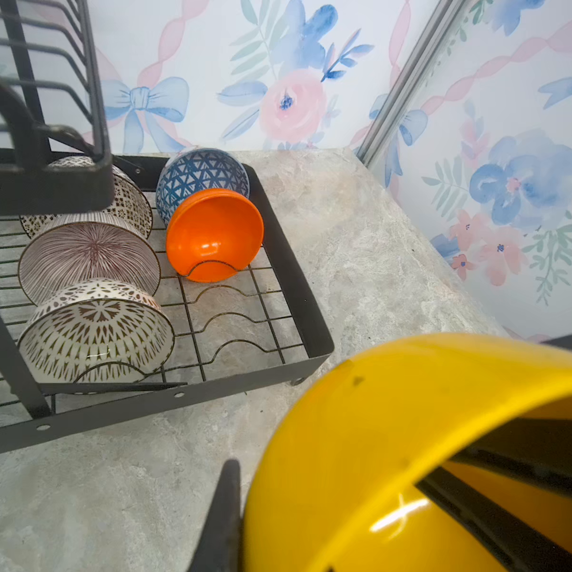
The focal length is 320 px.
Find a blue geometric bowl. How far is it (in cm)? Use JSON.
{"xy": [201, 169], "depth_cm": 35.3}
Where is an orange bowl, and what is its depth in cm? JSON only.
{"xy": [217, 221], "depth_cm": 36.8}
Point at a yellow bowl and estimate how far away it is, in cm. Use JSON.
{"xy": [407, 402], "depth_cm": 5.9}
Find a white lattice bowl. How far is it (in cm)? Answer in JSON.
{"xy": [99, 334], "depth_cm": 30.4}
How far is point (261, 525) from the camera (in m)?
0.06
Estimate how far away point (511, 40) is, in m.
0.50
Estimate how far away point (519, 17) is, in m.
0.49
